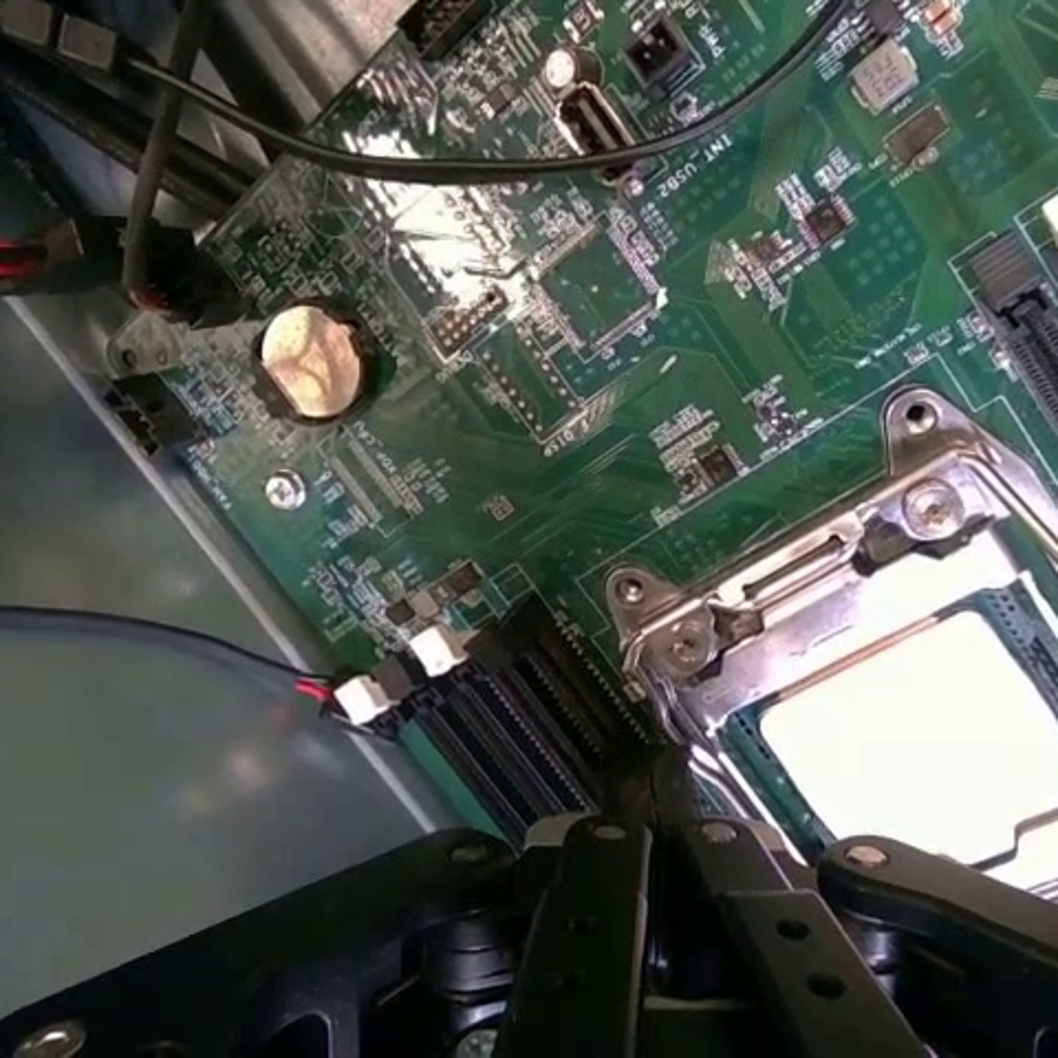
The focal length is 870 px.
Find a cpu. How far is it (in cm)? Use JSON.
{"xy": [929, 724], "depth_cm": 14.4}
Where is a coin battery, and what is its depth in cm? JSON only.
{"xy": [305, 360], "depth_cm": 15.5}
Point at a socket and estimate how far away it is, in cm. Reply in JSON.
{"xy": [951, 684], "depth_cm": 14.1}
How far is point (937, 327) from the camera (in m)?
0.131
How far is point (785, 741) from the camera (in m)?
0.151
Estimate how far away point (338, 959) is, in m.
0.085
